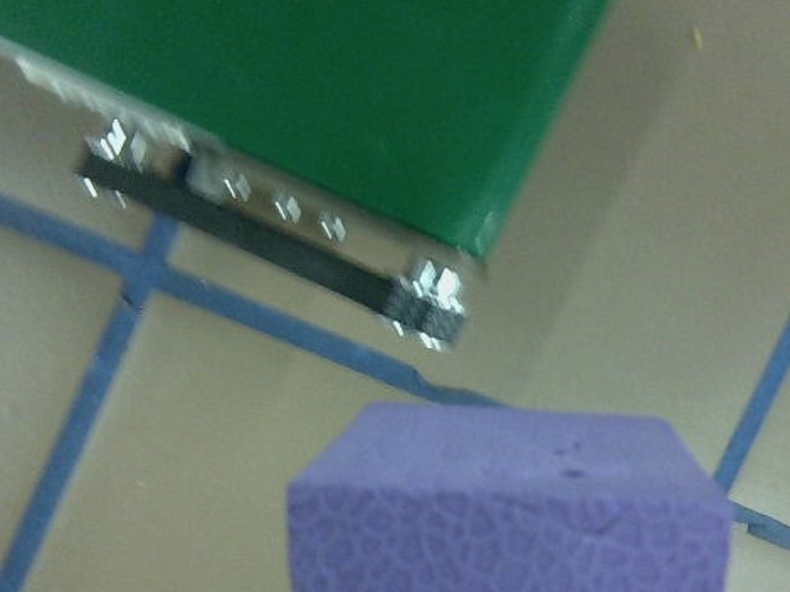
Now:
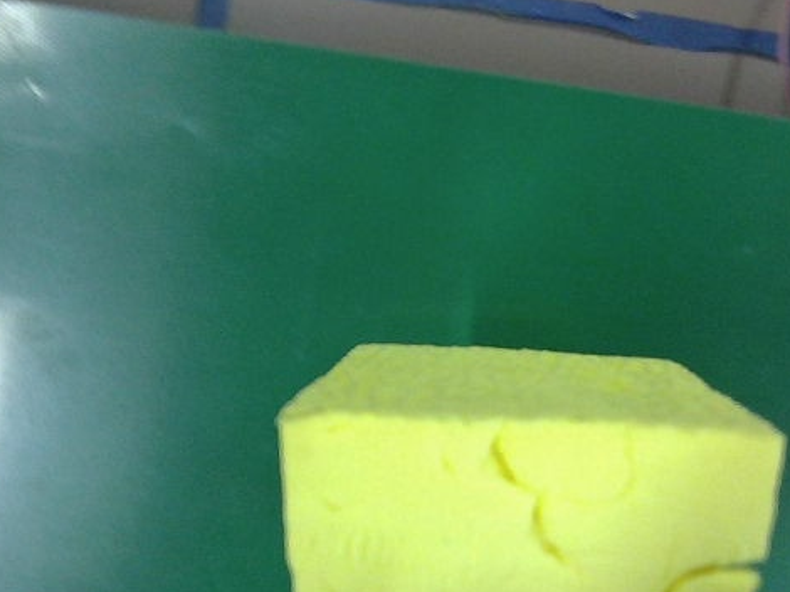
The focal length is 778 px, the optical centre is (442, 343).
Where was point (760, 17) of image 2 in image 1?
out of view
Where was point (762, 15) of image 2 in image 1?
out of view
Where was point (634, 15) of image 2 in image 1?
out of view
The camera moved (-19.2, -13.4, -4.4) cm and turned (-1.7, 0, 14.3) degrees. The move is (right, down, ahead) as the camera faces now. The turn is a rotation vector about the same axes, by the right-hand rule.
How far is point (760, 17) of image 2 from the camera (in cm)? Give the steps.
Same point in image 1: out of view, so can't triangulate
Depth by eye ~ 26.4 cm
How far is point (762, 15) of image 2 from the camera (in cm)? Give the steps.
Same point in image 1: out of view, so can't triangulate
Depth by eye ~ 26.4 cm
